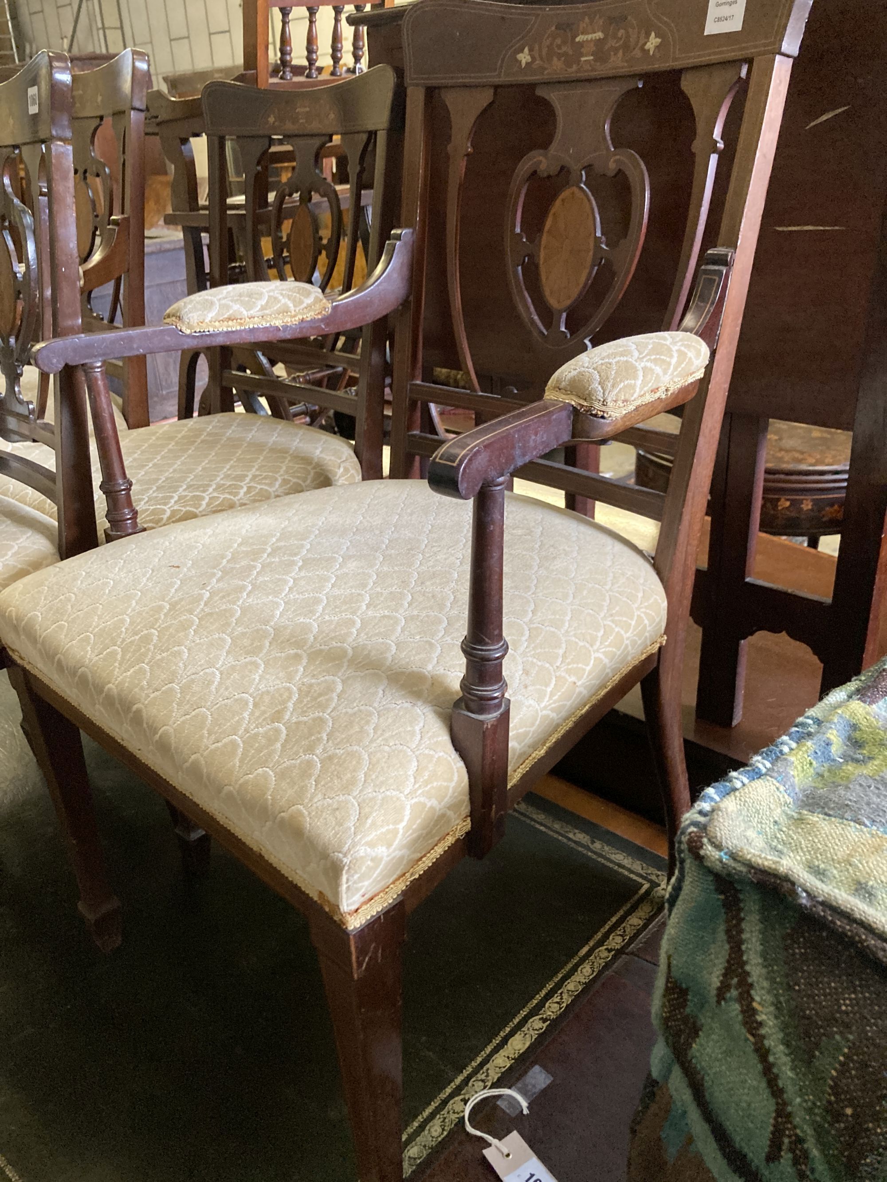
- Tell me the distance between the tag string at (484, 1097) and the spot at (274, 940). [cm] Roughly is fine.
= 20
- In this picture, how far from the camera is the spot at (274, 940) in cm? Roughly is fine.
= 92
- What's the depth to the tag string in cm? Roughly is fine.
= 80
